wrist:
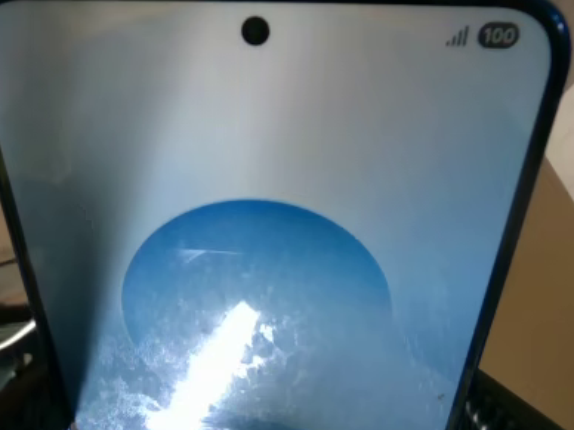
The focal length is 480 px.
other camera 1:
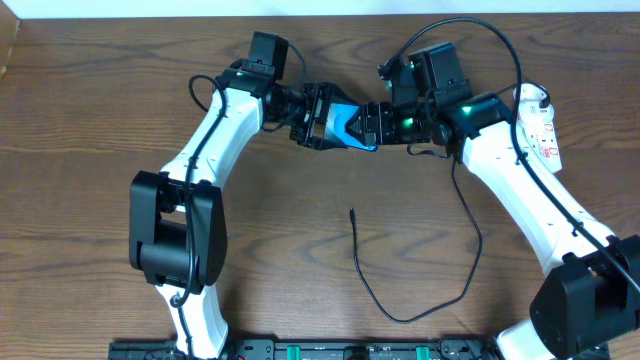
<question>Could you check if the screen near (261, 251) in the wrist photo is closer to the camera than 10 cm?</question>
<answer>yes</answer>
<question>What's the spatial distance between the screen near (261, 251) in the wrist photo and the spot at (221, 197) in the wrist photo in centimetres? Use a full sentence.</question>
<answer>A string stretched from the screen near (261, 251) in the wrist photo to the spot at (221, 197) in the wrist photo would measure 1.1 cm.</answer>
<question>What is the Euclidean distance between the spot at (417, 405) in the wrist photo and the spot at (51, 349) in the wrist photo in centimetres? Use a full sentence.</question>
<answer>The spot at (417, 405) in the wrist photo and the spot at (51, 349) in the wrist photo sit about 6.6 cm from each other.</answer>
